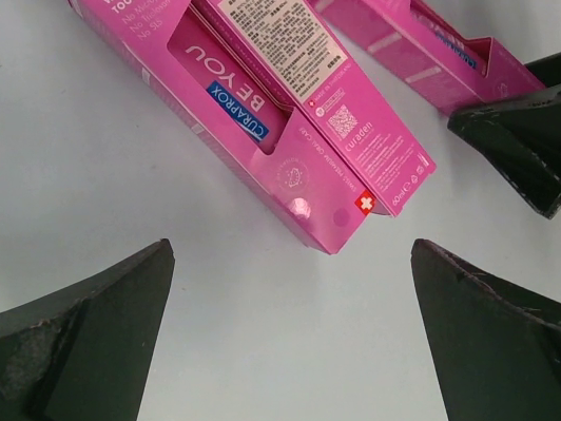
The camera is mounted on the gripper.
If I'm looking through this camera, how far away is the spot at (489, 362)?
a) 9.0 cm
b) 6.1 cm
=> a)
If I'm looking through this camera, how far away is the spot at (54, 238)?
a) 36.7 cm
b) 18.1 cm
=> b)
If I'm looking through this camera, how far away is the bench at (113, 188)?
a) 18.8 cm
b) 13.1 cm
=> a)
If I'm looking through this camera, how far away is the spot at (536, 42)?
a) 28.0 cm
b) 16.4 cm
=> a)
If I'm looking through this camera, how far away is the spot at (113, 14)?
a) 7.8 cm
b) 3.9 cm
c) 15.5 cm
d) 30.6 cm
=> c)
